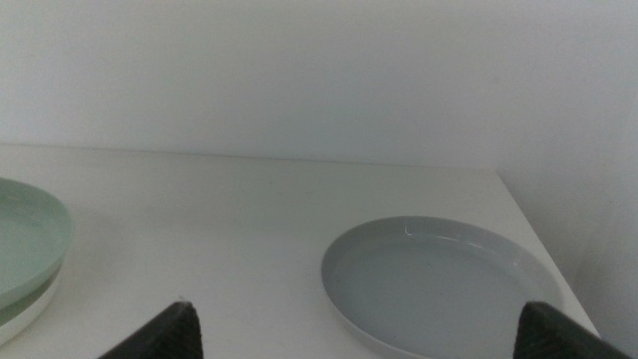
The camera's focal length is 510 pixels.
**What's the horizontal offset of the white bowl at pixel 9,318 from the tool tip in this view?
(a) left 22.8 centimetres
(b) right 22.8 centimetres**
(a)

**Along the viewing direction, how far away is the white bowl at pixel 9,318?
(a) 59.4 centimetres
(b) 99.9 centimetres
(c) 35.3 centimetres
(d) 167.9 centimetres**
(c)

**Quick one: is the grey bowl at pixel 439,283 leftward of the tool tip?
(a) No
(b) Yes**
(a)

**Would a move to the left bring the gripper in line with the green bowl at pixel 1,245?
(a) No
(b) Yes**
(b)

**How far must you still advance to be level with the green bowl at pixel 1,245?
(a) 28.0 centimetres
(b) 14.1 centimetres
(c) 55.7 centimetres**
(a)

